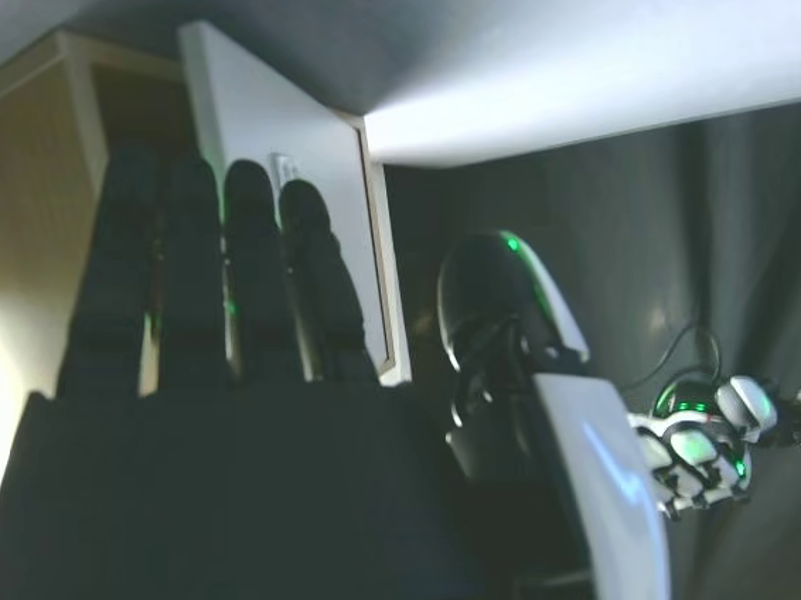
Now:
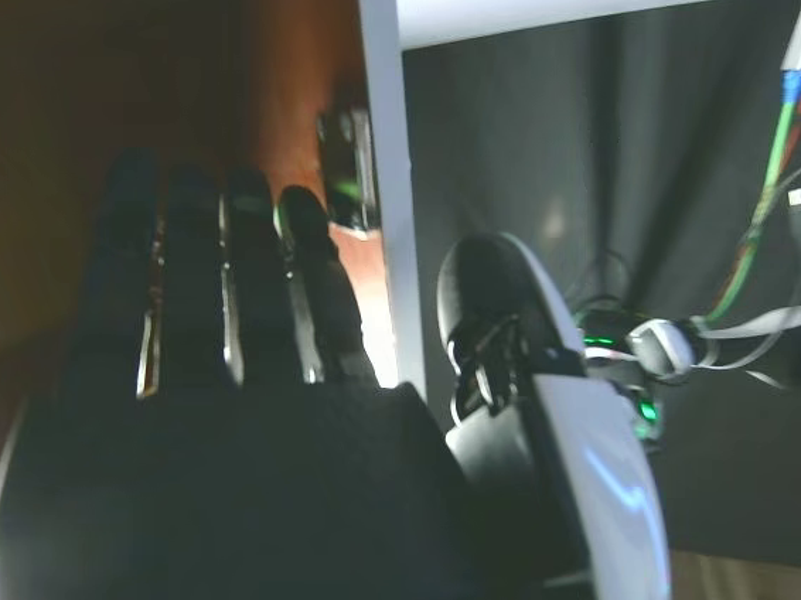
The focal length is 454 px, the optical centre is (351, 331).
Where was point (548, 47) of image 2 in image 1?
[635, 152]
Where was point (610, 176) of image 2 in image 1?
[707, 264]
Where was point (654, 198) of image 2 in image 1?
[756, 285]
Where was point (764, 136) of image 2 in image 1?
out of view
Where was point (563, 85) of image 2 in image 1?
[652, 184]
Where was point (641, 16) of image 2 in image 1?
[724, 122]
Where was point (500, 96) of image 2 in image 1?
[591, 196]
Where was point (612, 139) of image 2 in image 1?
[705, 230]
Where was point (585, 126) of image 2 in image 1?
[676, 219]
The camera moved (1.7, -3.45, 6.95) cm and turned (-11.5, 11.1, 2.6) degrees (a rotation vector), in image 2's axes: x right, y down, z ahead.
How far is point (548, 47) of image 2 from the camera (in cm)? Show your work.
Same point in image 1: (635, 152)
Lens distortion: too large to triangulate
Depth ≈ 59.4 cm
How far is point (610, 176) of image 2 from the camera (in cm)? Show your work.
Same point in image 1: (707, 264)
Lens distortion: too large to triangulate
Depth ≈ 66.7 cm
